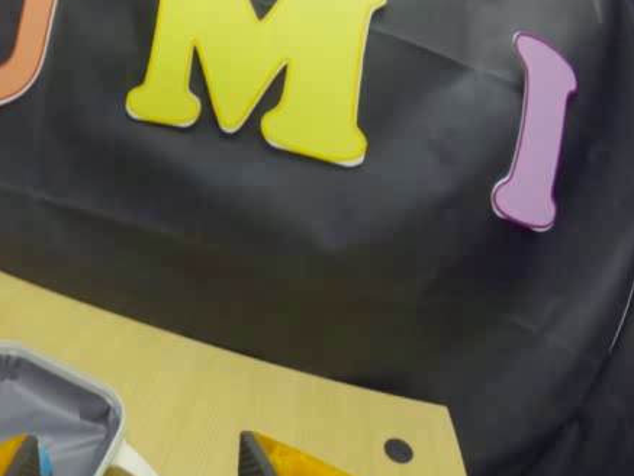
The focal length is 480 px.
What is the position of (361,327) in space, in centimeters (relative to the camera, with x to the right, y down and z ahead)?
(8.2, 16.3, 79.7)

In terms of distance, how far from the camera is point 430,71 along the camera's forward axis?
2.231ft

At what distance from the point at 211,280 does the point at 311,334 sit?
200 millimetres

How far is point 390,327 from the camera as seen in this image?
0.795 metres

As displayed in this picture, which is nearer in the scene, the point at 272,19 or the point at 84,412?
the point at 84,412

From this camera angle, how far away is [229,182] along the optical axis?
736 millimetres

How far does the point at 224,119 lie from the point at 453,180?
36.6 centimetres

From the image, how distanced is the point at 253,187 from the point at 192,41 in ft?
0.926

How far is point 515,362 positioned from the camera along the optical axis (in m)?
0.811

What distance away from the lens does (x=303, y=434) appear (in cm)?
62.4

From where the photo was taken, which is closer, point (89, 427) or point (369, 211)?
point (89, 427)

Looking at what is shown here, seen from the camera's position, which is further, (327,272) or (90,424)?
(327,272)

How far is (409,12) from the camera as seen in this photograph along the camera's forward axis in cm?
65.9

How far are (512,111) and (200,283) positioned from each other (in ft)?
2.000

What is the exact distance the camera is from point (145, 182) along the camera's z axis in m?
0.735

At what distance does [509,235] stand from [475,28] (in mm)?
362

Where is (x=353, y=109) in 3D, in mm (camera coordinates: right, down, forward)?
(67, -216, 705)

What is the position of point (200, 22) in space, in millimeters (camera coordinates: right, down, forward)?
(-149, -391, 678)

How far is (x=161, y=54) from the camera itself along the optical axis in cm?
68.6

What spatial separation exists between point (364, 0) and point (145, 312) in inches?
27.77

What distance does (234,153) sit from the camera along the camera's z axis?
728mm
